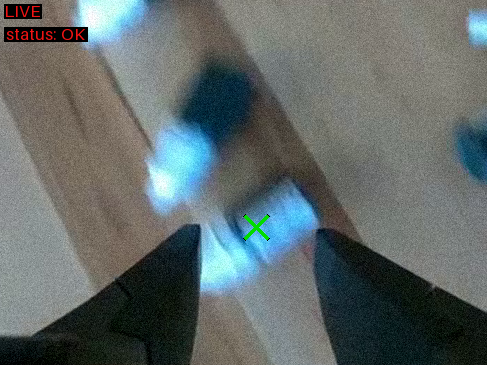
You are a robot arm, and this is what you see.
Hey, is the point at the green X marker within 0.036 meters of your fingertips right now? yes
